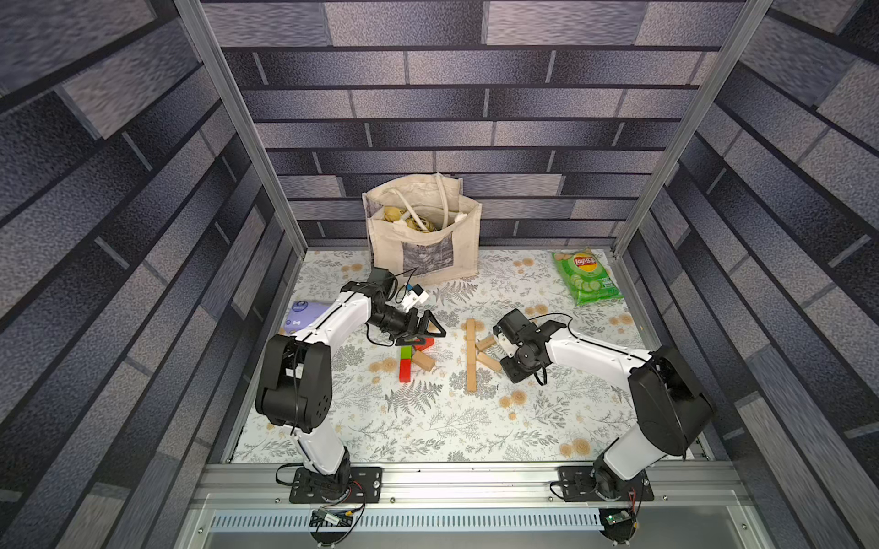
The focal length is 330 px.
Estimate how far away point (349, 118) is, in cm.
90.4
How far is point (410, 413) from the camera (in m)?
0.864
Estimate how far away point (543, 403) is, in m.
0.878
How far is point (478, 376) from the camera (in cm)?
92.6
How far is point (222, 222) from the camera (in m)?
0.833
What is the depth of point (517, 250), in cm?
124.4
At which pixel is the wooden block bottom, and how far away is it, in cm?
(470, 352), 96.6 cm
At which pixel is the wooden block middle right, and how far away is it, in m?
(472, 369), 0.930 m
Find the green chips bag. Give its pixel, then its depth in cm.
(583, 273), 107.9 cm
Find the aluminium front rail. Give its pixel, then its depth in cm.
(496, 485), 77.0 cm
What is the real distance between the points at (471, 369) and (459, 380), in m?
0.045
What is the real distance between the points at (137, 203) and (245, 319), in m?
0.416
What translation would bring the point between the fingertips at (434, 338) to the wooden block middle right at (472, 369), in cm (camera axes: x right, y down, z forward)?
10.3, 10.1, 8.4
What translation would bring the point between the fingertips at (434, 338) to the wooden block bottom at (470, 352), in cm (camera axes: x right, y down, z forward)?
10.2, 6.0, 12.0
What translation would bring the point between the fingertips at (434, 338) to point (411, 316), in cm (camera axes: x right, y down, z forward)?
-5.3, -6.5, -6.9
